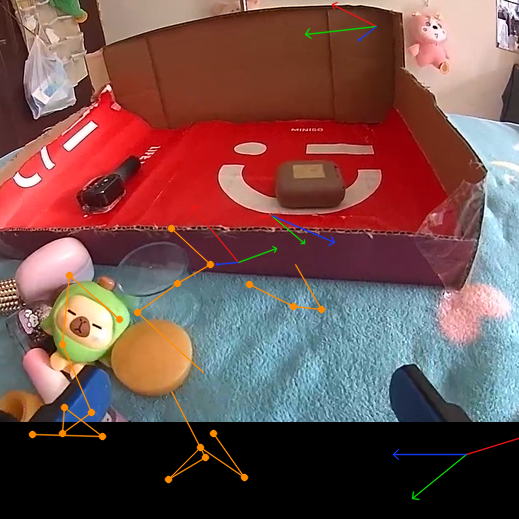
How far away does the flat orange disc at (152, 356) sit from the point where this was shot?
130 mm
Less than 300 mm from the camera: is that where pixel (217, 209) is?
Yes
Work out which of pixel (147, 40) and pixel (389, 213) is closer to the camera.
Pixel (389, 213)
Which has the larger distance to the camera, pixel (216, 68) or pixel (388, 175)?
Pixel (216, 68)
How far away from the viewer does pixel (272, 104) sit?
389 mm
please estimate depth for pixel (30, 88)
935 mm
